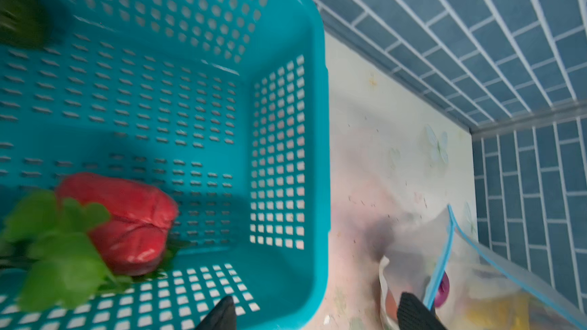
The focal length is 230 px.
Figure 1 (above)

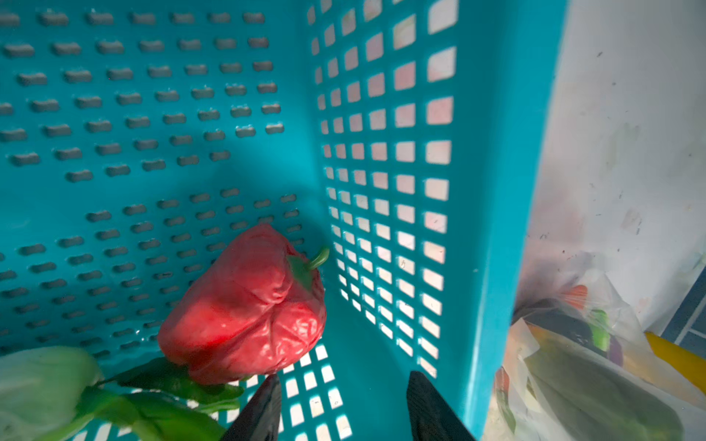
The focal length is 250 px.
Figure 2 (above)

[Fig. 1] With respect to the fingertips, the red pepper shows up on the left side of the frame.
